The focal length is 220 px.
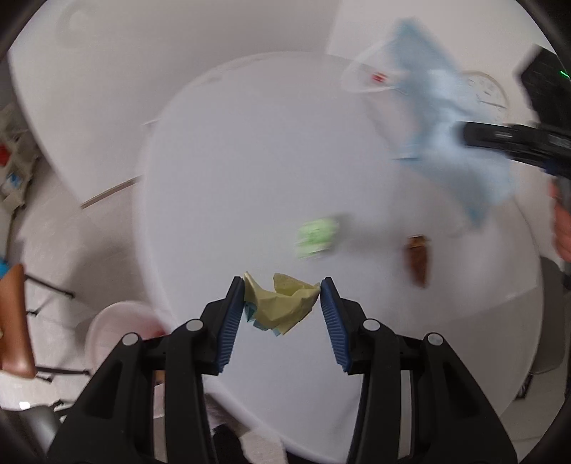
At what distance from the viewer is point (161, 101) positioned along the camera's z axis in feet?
2.45

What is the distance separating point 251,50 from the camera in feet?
2.59

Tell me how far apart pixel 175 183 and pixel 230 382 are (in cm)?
22.0

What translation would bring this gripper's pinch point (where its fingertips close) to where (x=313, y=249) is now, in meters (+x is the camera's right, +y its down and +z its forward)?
(0.032, -0.017, 0.091)

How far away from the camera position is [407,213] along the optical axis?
0.906ft

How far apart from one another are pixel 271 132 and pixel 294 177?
0.10 metres

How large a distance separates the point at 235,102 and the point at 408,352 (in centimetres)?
42.2

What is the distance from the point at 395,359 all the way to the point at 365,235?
0.664ft

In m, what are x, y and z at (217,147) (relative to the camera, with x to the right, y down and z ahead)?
(-0.088, -0.116, 0.277)

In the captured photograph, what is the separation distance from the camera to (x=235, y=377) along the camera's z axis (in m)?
0.15

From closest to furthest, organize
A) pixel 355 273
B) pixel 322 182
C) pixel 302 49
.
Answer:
1. pixel 355 273
2. pixel 322 182
3. pixel 302 49

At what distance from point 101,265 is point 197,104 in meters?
0.97

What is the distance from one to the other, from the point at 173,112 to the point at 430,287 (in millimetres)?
480

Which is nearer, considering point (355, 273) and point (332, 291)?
point (332, 291)

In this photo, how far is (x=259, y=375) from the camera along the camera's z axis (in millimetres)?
156

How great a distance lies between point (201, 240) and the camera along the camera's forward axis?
0.21m

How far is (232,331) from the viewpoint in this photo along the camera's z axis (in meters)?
0.09

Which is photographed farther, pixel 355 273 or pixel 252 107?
pixel 252 107

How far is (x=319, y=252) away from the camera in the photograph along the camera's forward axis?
222 mm

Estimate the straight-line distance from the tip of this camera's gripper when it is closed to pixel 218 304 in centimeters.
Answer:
4.9

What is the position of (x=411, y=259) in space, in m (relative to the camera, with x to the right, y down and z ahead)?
(0.159, 0.033, 0.236)

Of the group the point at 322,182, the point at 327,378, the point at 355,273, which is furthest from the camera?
the point at 322,182

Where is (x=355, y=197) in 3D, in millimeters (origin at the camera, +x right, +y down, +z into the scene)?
(95, -44, 270)

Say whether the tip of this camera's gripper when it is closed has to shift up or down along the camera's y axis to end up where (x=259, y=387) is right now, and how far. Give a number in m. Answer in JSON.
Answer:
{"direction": "down", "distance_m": 0.095}

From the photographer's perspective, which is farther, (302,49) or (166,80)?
(302,49)

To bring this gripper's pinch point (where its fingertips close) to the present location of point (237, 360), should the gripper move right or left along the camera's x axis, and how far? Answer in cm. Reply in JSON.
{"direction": "left", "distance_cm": 3.7}

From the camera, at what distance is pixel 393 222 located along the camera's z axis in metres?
0.26
